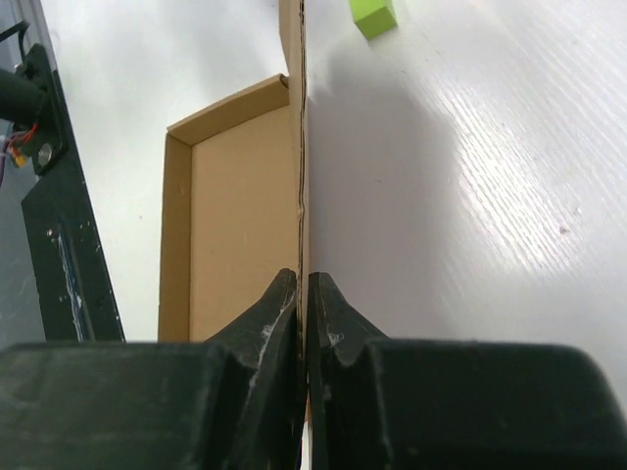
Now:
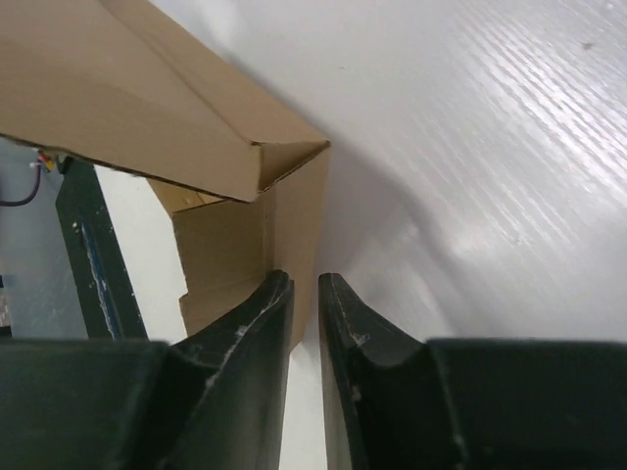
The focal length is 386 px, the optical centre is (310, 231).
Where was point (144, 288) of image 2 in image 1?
[133, 314]
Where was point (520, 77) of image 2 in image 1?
[515, 234]
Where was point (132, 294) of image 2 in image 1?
[117, 317]
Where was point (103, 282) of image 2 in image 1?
[78, 298]
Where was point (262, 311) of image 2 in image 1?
on the gripper
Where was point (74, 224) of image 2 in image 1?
[49, 232]
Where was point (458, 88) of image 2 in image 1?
[470, 227]
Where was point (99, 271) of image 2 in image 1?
[74, 286]
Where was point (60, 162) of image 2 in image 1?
[39, 164]
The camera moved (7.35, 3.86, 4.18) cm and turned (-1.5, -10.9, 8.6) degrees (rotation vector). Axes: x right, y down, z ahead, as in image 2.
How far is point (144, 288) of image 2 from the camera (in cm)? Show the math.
In image 1: (133, 314)
Lens distortion: small
With the camera's turn undone = (133, 314) rotated by (1.5, 10.9, -8.6) degrees = (228, 317)
Disparity in x = 228 - 144 = 84 px
Pixels from centre = 228 - 310 = -82 px
Depth = (focal length · move right - pixels from centre · move ahead) / disparity = (386 · 7.35 - (-82) · 4.18) / 84 = (2837.1 - (-342.76)) / 84 = 3179.86 / 84 = 37.9 cm
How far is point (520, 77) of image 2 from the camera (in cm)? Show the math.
In image 1: (515, 234)
Lens distortion: small
With the camera's turn undone = (515, 234) rotated by (1.5, 10.9, -8.6) degrees = (618, 183)
Disparity in y = 183 - 77 = 106 px
Pixels from centre = 183 - 231 = -48 px
Depth = (focal length · move down - pixels from centre · move ahead) / disparity = (386 · 3.86 - (-48) · 4.18) / 106 = (1489.96 - (-200.64)) / 106 = 1690.6 / 106 = 15.9 cm
